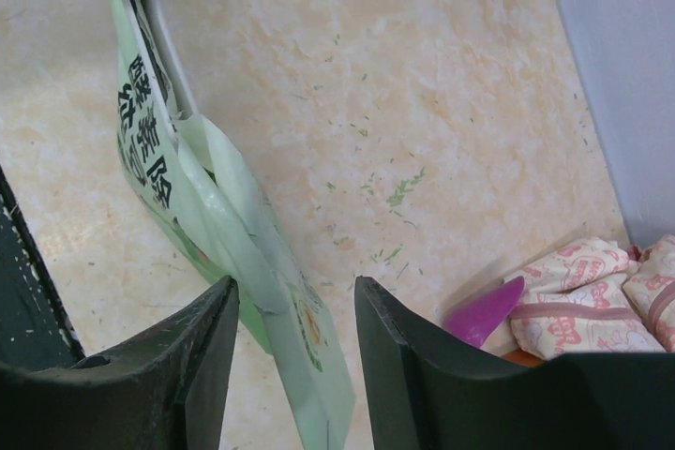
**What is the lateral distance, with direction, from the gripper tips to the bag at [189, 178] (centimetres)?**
About 4.0 centimeters left.

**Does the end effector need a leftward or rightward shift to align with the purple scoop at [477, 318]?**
I'm going with right.

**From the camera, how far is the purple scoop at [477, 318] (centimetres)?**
Around 44.6 centimeters.

